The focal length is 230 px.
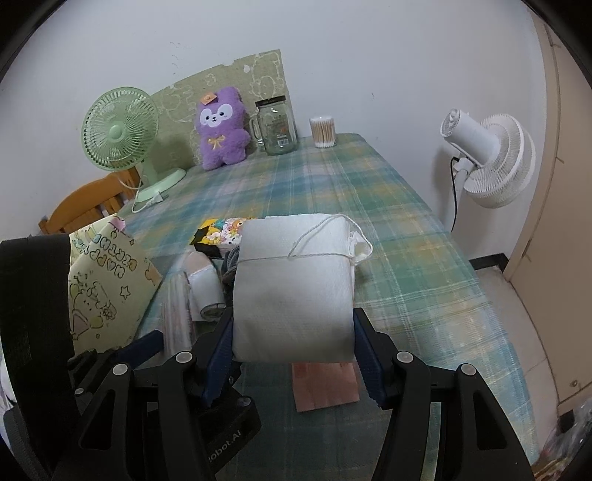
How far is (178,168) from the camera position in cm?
60.2

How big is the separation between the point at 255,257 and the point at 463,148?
23.90 inches

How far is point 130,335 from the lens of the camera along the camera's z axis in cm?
17.7

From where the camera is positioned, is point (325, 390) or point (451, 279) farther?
point (451, 279)

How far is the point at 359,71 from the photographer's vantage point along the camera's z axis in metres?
0.454

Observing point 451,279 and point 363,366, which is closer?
point 363,366

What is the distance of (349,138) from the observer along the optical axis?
0.534 m

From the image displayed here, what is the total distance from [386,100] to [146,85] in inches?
28.61

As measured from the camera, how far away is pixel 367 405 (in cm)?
11.5

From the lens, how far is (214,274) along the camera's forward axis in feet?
0.699

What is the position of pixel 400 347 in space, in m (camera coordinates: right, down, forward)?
(0.075, 0.065, 0.139)

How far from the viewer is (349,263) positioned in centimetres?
12.6

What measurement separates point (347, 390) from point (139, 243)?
392 mm

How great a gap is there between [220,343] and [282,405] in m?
0.075

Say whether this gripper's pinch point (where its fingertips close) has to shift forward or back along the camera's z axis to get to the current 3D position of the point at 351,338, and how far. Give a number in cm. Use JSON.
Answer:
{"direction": "back", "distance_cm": 2.4}

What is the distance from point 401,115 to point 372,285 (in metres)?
0.611

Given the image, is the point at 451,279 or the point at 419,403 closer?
the point at 419,403

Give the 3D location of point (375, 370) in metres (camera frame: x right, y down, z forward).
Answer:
(0.029, 0.042, 0.071)

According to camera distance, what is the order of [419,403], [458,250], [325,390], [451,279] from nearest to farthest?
[419,403] → [325,390] → [451,279] → [458,250]

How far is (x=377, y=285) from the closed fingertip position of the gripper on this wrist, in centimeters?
8.8

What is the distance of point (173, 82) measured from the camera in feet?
1.496

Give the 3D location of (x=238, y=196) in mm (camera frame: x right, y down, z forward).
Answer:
(-95, -101, 376)

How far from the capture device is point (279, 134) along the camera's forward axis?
1.593ft

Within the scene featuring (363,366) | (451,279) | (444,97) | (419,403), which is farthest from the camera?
(444,97)

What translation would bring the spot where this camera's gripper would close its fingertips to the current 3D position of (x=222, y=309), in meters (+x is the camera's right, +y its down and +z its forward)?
(-0.061, 0.009, 0.052)

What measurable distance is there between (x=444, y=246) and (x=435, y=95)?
0.611m

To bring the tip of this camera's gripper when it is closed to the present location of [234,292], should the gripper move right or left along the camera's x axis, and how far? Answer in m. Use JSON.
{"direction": "left", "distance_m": 0.034}
